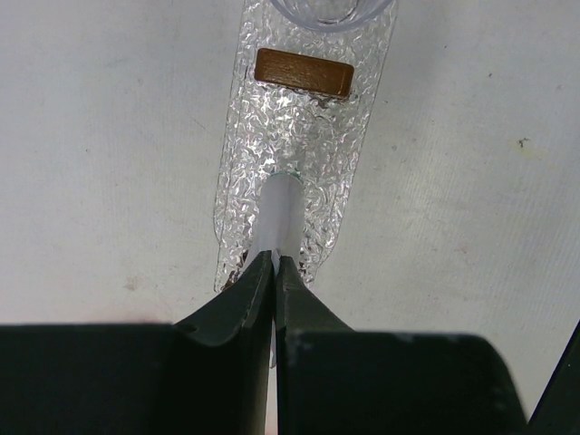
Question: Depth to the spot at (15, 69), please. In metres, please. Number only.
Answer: 0.313

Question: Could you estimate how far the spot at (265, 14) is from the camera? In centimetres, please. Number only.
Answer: 27.7

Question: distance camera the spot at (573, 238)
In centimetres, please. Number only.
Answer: 30.7

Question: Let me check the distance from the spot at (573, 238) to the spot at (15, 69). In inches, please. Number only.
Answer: 20.2

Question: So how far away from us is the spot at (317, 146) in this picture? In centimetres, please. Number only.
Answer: 30.1

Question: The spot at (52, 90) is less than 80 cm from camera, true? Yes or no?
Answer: yes

